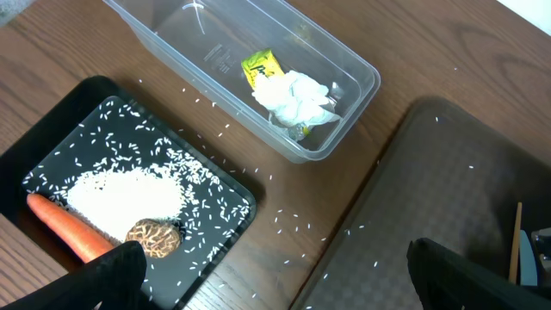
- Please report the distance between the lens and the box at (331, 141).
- approx. 29.7 cm
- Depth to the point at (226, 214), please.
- approx. 34.6 cm
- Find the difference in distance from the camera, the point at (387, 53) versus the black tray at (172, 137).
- approx. 6.8 cm
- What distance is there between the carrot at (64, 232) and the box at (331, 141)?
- approx. 32.3 cm
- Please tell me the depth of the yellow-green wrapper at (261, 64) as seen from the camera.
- approx. 37.1 cm
